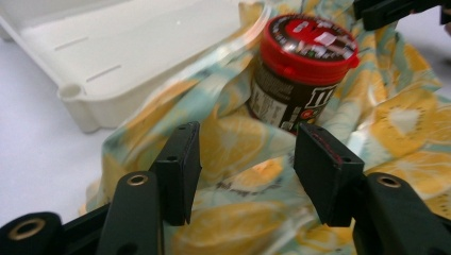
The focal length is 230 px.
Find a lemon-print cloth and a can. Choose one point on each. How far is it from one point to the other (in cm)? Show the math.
Lemon-print cloth: at (385, 115), depth ≈ 19.3 cm
Can: at (307, 55), depth ≈ 14.3 cm
Offset across the image ≈ 9.0 cm
Depth offset = 19.3 - 14.3 = 5.0 cm
Straight-line distance = √(offset across the image² + depth offset²) = √(9.0² + 5.0²) = 10.3 cm
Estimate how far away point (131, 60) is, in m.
0.236
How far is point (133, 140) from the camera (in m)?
0.114
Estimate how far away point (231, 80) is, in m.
0.147
